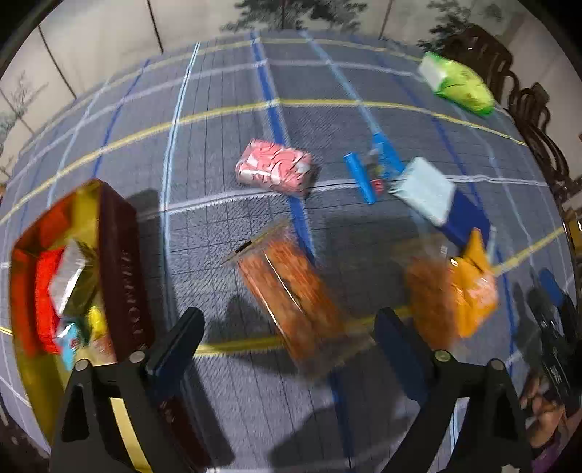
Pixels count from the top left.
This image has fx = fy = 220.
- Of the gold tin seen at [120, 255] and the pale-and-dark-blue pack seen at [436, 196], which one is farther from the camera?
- the pale-and-dark-blue pack
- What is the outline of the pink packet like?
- Roughly rectangular
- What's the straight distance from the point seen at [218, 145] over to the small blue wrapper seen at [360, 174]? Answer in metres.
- 0.125m
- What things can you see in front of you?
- I see several small wrapped packets on a striped cloth, a bin with more packets in it, and dark ornate shapes along the right edge.
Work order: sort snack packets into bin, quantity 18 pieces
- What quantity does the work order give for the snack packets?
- 18 pieces
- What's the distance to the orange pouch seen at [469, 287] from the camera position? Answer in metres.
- 0.124m
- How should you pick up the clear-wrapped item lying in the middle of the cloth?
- Close the fingers gently across its narrow sides so the contents aren't crushed.
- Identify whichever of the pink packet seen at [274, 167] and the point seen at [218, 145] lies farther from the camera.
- the point seen at [218, 145]
